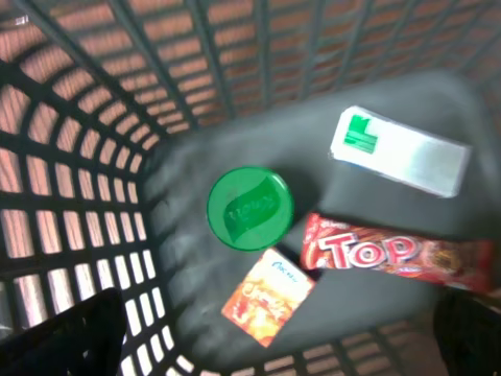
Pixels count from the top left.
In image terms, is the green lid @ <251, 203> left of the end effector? yep
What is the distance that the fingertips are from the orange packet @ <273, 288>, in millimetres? 212
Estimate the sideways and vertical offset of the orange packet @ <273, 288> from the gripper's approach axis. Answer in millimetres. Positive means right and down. (-3, 140)
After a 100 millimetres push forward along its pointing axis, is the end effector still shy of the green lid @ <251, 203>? yep
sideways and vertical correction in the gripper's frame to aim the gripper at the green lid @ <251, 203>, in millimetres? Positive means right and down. (-19, 49)
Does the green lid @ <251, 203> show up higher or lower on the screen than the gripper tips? higher
